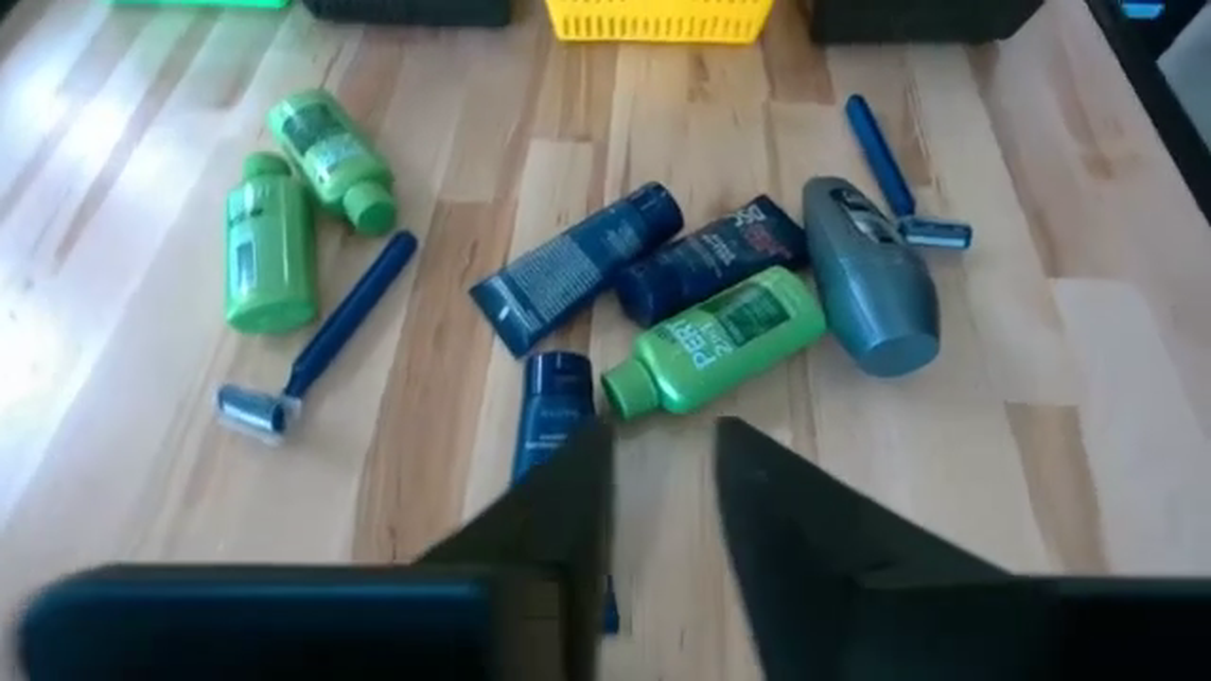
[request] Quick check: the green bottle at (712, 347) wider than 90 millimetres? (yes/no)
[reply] No.
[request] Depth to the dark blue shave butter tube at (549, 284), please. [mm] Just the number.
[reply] 287
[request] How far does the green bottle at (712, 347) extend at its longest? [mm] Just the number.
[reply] 99
